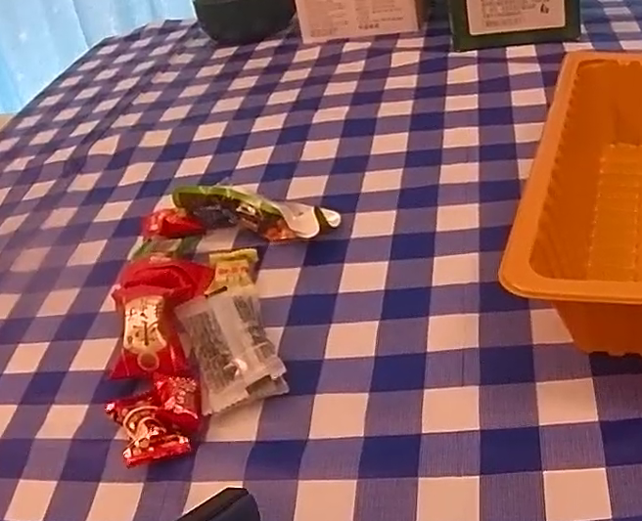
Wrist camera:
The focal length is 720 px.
**Question:** Depth check: which is nearer the camera, the surface at x=368, y=134 or the surface at x=412, y=450?
**Answer:** The surface at x=412, y=450.

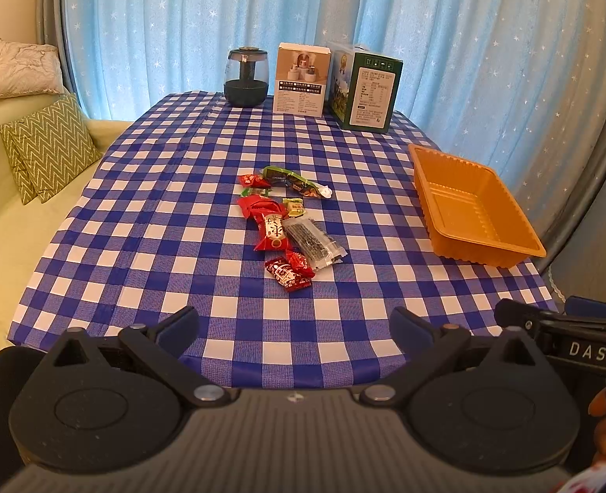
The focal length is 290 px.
**Question:** Depth check: which is nearer the camera, the surface at x=147, y=90 or the surface at x=424, y=315?
**Answer:** The surface at x=424, y=315.

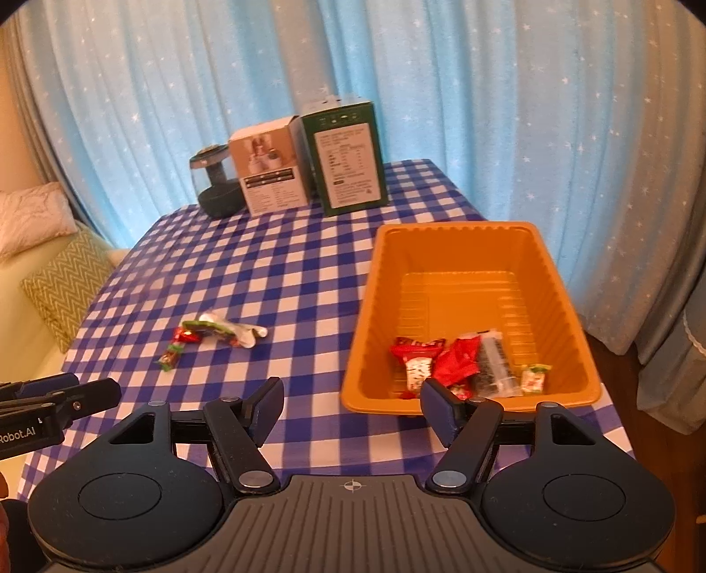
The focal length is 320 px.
**Question:** Depth check: which is nearer the camera, the surface at x=477, y=97 or the surface at x=548, y=285?
**Answer:** The surface at x=548, y=285.

